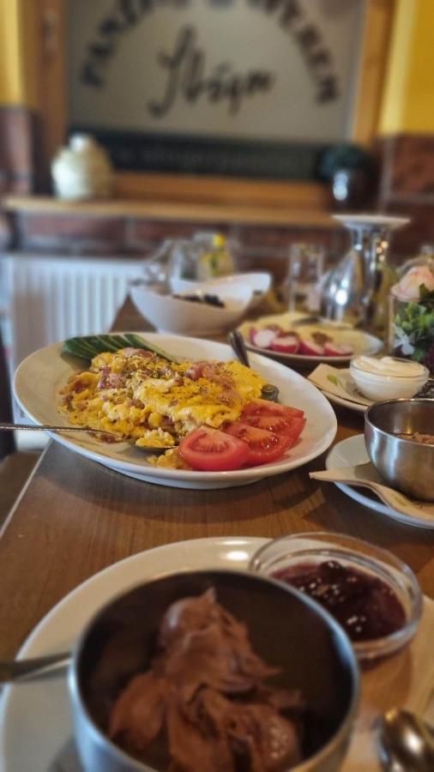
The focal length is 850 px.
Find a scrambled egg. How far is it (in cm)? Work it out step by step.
Pixel: (156, 396)
Opposite edges: (62, 400), (259, 395)
Apparent span = √((259 − 62)² + (400 − 395)²) = 197 px
True span ≈ 17.4 cm
Distance from the camera = focal length × true span ÷ apparent span = 850 × 17.4 ÷ 197 = 75.1 cm
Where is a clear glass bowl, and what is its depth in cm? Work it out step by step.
Pixel: (362, 564)
Opposite edges: (276, 539), (418, 621)
Apparent span = √((418 − 276)² + (621 − 539)²) = 164 px
True span ≈ 10.3 cm
Distance from the camera = focal length × true span ÷ apparent span = 850 × 10.3 ÷ 164 = 53.4 cm
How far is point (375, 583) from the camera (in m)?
0.521
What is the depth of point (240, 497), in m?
0.660
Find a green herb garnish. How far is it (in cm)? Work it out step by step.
Pixel: (110, 345)
Opposite edges: (63, 344), (175, 357)
Apparent span = √((175 − 63)² + (357 − 344)²) = 113 px
True span ≈ 11.5 cm
Distance from the camera = focal length × true span ÷ apparent span = 850 × 11.5 ÷ 113 = 86.5 cm
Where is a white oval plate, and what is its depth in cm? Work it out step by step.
Pixel: (132, 459)
Opposite edges: (16, 397), (335, 431)
Apparent span = √((335 − 16)² + (431 − 397)²) = 321 px
True span ≈ 27.9 cm
Distance from the camera = focal length × true span ÷ apparent span = 850 × 27.9 ÷ 321 = 73.9 cm
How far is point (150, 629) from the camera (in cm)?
48.1
